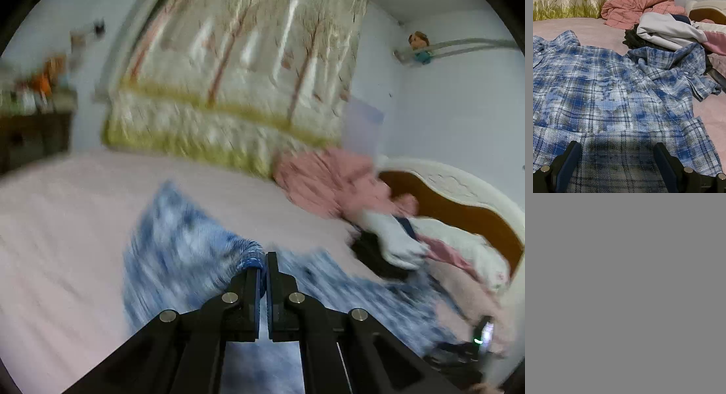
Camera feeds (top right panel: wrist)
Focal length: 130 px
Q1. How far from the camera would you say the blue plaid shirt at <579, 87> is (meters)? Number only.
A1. 0.194

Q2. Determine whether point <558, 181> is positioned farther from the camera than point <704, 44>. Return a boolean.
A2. False

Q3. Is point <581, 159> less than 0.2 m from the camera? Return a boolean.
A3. True

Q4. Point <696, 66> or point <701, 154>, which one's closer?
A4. point <701, 154>

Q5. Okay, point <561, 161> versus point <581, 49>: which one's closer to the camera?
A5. point <561, 161>

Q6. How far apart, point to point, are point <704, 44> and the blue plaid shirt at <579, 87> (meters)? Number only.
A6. 0.469

